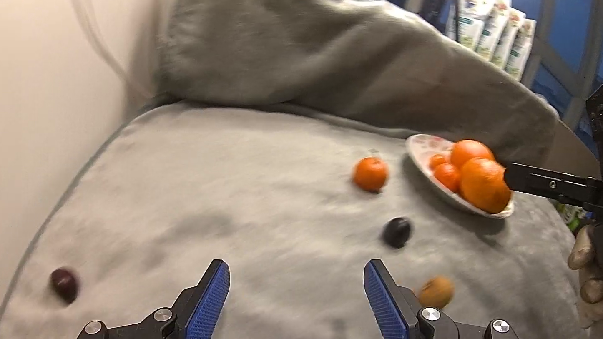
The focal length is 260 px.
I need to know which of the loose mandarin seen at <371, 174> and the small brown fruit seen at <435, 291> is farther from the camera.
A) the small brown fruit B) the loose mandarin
B

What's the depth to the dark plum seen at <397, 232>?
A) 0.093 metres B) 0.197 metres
B

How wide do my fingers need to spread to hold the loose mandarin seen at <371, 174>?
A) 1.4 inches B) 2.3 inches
A

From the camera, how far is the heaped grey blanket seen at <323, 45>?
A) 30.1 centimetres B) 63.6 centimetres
A

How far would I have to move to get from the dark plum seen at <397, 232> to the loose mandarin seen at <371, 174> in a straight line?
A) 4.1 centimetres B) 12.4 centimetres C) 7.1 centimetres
C

